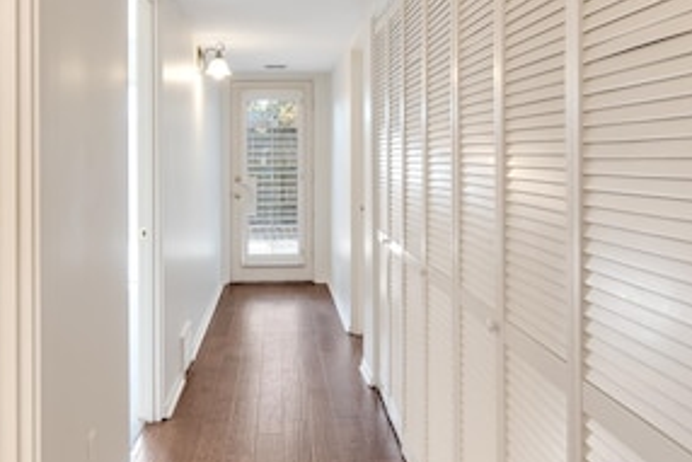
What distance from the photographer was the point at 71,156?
6.57 feet

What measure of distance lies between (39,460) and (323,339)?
3769 mm

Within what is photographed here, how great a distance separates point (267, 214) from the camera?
7.83 m

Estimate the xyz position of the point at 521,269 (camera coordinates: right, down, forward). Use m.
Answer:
(0.43, 0.09, 1.74)

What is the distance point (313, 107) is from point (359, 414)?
4506 millimetres

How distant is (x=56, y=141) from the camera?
1861mm

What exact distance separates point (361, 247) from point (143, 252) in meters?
2.07

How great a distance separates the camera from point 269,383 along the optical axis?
445 cm

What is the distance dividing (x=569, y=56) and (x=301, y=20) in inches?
133

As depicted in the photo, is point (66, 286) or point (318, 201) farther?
point (318, 201)

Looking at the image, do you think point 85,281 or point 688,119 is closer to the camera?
point 688,119

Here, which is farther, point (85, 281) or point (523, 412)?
point (85, 281)

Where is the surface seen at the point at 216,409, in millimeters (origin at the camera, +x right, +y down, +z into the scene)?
(-746, 1000, 3967)

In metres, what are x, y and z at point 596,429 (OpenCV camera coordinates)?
(0.47, 0.37, 1.38)

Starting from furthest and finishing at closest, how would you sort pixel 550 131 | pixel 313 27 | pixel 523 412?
pixel 313 27 > pixel 523 412 > pixel 550 131

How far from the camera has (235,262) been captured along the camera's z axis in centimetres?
783

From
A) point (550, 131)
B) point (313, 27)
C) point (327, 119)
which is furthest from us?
point (327, 119)

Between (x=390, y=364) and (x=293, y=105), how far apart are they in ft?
14.7

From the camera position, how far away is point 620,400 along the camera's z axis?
127 cm

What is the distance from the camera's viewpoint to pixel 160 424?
12.2ft

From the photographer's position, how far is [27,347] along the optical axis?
171cm

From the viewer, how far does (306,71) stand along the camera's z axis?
7383 millimetres

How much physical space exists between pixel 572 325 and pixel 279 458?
2.27 m
